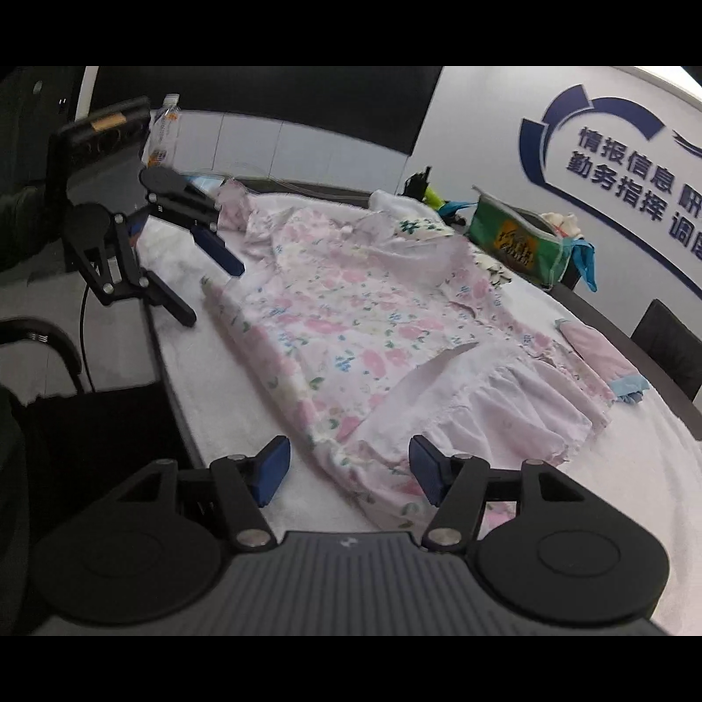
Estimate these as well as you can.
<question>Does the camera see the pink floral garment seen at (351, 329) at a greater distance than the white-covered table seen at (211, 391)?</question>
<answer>Yes</answer>
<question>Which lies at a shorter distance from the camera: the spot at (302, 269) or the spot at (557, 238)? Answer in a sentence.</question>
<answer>Of the spot at (302, 269) and the spot at (557, 238), the one in front from the camera's view is the spot at (302, 269).</answer>
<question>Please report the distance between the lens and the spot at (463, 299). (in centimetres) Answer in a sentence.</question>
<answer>In camera coordinates, the spot at (463, 299) has a depth of 39 cm.</answer>
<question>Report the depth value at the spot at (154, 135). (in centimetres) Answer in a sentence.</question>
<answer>The picture puts the spot at (154, 135) at a depth of 45 cm.</answer>
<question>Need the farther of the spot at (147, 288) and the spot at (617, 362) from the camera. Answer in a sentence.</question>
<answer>Measured from the camera, the farther of the spot at (147, 288) and the spot at (617, 362) is the spot at (617, 362).</answer>
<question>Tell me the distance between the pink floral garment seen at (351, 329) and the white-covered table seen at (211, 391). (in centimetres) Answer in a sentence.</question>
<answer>A string stretched from the pink floral garment seen at (351, 329) to the white-covered table seen at (211, 391) would measure 12 cm.</answer>
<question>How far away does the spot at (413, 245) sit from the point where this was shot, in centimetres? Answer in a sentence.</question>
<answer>From where the picture was taken, the spot at (413, 245) is about 39 cm away.</answer>
